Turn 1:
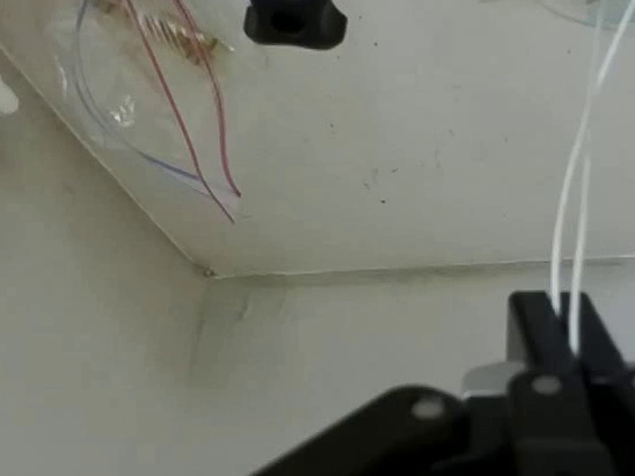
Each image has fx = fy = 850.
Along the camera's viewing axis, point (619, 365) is 13.2 cm out.
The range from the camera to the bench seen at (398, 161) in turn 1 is 54.9 cm.
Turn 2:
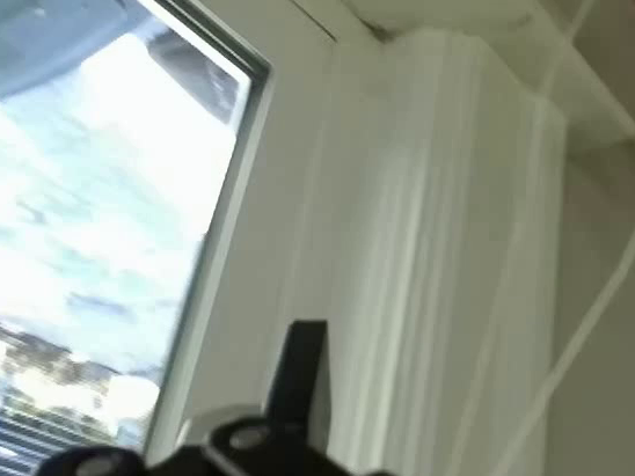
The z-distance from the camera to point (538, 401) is 40.5 cm.
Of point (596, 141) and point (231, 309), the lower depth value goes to point (231, 309).
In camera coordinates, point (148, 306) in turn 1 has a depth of 62.4 cm.
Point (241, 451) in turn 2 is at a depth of 11.4 cm.
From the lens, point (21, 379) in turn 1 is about 49.1 cm away.
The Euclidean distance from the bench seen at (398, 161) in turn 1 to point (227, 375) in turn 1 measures 22.5 cm.
